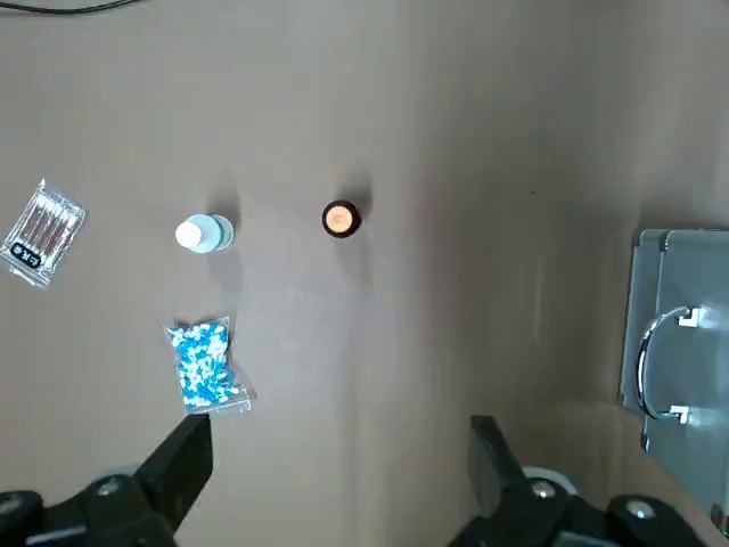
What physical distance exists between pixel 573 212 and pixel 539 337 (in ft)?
0.572

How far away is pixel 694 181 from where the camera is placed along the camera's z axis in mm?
579

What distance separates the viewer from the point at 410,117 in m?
0.568

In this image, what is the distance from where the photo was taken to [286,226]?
0.586m

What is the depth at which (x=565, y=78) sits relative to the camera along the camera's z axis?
1.846 ft

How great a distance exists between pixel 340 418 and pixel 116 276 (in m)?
0.361

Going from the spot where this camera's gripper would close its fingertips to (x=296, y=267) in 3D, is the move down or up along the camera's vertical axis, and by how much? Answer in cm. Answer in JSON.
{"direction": "up", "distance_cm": 6.7}

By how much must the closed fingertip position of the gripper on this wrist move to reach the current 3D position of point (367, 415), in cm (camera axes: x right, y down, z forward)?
(0.9, 13.9, 46.2)

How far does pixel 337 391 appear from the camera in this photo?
614mm

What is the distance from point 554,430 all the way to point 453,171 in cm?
38.8

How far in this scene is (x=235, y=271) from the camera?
593mm

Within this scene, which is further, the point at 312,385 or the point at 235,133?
the point at 312,385

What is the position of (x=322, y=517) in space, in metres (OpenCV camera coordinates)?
(-0.063, 0.346, 0.637)

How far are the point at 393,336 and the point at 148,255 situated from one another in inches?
13.67

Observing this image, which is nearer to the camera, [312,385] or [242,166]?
[242,166]

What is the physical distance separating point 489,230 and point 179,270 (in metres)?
0.418

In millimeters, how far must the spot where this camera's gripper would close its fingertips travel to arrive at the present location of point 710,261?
404

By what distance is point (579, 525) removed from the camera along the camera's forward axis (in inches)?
3.59

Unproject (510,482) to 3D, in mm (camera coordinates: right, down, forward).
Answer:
(34, 48, 105)

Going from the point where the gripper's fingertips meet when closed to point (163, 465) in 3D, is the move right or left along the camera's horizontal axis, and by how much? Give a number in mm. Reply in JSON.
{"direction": "left", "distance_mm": 42}

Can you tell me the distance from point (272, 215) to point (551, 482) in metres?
0.530

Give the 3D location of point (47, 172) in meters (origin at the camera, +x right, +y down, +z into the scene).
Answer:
(-0.420, -0.141, 0.575)

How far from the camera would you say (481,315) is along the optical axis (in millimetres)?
601

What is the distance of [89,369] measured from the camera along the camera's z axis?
609mm
